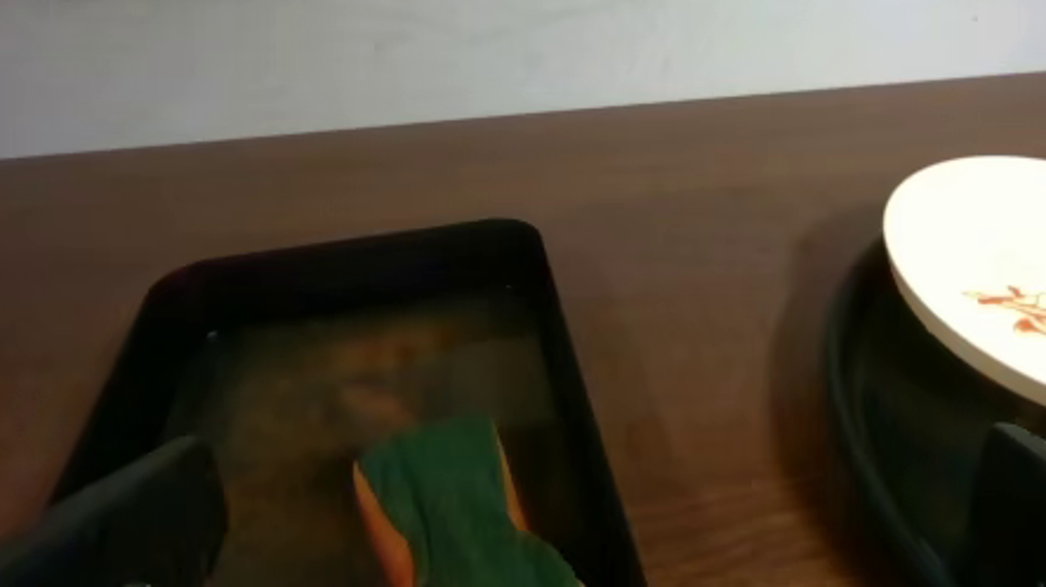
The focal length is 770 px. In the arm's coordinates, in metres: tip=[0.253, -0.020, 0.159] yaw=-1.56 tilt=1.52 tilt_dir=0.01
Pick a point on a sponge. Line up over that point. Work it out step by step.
Sponge: at (462, 529)
Going straight down, the gripper lands: below the image
Gap right in the image ≈ -0.050 m
Gap up in the image ≈ 0.098 m
Image right, in the arm's axes = (cos(yaw), sin(yaw)) = (cos(-1.56), sin(-1.56)) = (0.011, -1.000)
Image up, in the arm's axes = (-sin(yaw), cos(yaw)) = (1.000, 0.011)
Move = gap right × image right + gap up × image up = -0.050 × (0.011, -1.000) + 0.098 × (1.000, 0.011) = (0.097, 0.051) m
Goal = tip + move = (0.253, -0.020) + (0.097, 0.051) = (0.350, 0.031) m
Distance to move = √(0.097² + 0.051²) = 0.110 m
Lined up already (within 0.02 m)? 0.110 ≥ 0.02, so no
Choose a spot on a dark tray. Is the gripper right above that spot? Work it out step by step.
Dark tray: at (356, 258)
Going straight down, the gripper lands: below the image
Gap right in the image ≈ -0.129 m
Gap up in the image ≈ 0.255 m
Image right, in the arm's axes = (cos(yaw), sin(yaw)) = (cos(-1.56), sin(-1.56)) = (0.011, -1.000)
Image up, in the arm's axes = (-sin(yaw), cos(yaw)) = (1.000, 0.011)
Move = gap right × image right + gap up × image up = -0.129 × (0.011, -1.000) + 0.255 × (1.000, 0.011) = (0.254, 0.132) m
Goal = tip + move = (0.253, -0.020) + (0.254, 0.132) = (0.507, 0.112) m
Distance to move = √(0.254² + 0.132²) = 0.286 m
Lined up (within 0.02 m)? 0.286 ≥ 0.02, so no
